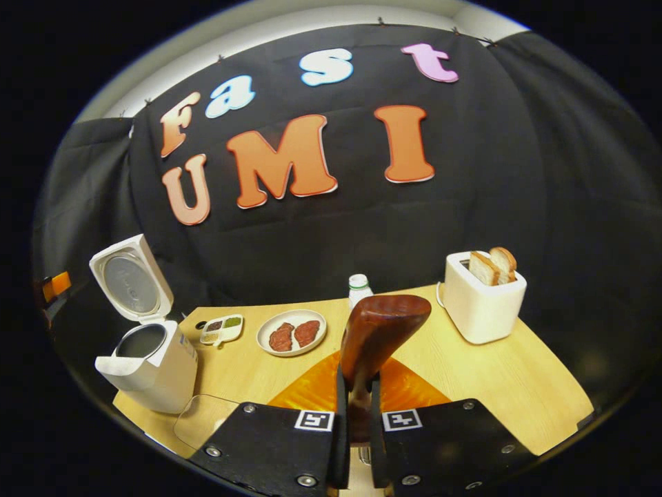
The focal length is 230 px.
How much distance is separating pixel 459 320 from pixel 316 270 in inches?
20.87

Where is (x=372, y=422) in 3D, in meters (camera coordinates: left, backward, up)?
(-0.014, -0.062, -0.079)

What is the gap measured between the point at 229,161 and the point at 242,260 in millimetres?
446

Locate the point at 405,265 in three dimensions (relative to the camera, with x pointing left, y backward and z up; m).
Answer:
(-0.260, -0.748, -0.067)

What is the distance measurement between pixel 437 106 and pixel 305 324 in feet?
2.96

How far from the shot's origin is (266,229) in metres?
0.79

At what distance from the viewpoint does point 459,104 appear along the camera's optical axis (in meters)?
0.51

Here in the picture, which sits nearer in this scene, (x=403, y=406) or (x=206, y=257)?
(x=403, y=406)

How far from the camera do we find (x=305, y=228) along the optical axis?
0.76m

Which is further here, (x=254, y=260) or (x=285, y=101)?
(x=254, y=260)

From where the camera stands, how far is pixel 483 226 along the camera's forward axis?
2.120 ft

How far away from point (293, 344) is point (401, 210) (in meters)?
0.56

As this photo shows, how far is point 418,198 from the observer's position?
66.2cm

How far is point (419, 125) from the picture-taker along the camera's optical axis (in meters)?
0.57

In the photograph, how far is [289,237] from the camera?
2.572 ft

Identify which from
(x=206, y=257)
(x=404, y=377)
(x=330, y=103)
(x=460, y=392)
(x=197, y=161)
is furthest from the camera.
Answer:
(x=206, y=257)

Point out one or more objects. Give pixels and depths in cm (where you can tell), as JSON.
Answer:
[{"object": "dark wooden spoon", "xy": [385, 328], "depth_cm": 7.2}, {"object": "cooker", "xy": [150, 362]}, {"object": "wooden table", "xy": [519, 386]}, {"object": "small condiment tray", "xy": [221, 329], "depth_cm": 64.9}, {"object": "clear container", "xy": [205, 417]}, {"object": "small bottle", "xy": [358, 284], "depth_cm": 44.1}]

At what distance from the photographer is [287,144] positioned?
659 mm
